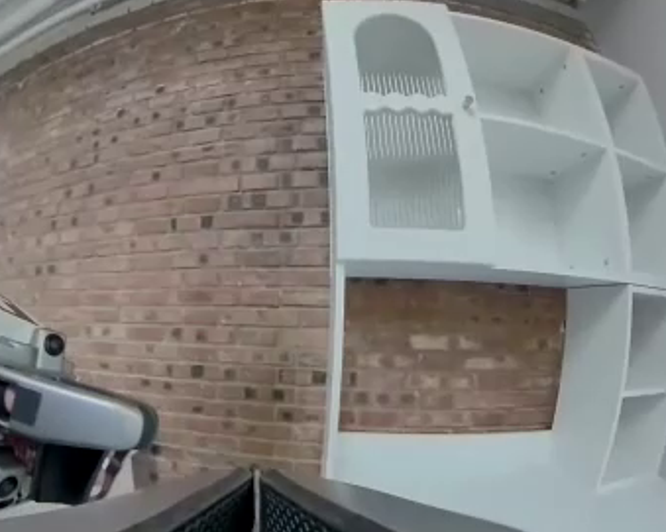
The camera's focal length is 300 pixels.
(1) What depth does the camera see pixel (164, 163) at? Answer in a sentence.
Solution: Pixel (164, 163) sits about 88.1cm away.
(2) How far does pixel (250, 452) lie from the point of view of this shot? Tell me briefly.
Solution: 78.2cm.
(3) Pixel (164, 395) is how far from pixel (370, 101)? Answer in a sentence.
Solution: The distance is about 97.9cm.
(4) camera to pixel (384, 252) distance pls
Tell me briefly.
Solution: About 55.1cm.
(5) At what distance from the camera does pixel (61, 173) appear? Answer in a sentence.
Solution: It's 85.0cm away.
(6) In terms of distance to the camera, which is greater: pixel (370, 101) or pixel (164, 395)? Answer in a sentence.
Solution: That would be pixel (164, 395).
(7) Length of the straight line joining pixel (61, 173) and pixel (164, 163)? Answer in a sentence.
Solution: The distance is about 47.2cm.
